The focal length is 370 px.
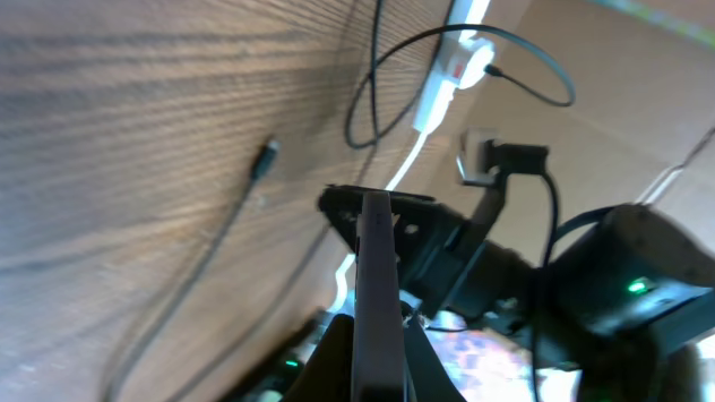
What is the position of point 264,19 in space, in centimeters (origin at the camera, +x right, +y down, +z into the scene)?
(-5.0, -9.8, 19.9)

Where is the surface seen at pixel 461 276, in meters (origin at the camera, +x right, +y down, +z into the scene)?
(0.064, 0.047, 0.225)

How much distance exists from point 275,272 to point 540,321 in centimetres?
28.0

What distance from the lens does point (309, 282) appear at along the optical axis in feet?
1.82

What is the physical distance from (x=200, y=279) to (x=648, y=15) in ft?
3.08

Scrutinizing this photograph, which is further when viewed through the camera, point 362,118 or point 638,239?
point 362,118

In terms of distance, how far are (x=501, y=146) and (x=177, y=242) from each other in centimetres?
22.4

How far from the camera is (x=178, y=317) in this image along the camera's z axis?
297 mm

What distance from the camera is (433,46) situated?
17.23 inches

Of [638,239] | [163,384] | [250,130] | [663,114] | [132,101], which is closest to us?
[132,101]

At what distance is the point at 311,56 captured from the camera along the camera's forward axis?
252mm

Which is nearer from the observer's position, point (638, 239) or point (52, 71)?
point (52, 71)

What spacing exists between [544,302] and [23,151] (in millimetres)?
282

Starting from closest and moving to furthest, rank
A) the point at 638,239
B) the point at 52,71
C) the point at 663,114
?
the point at 52,71 < the point at 638,239 < the point at 663,114

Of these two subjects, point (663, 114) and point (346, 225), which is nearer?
point (346, 225)

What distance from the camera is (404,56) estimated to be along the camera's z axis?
383 mm

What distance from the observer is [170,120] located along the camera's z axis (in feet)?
0.61

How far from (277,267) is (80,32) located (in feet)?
1.04

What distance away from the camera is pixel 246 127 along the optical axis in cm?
23.7

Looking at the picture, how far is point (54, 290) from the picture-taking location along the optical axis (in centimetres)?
18.3

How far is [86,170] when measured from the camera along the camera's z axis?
0.16 metres

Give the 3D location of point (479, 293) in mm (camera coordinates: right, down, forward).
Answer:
(81, 62, 243)

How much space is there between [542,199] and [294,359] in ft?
2.19
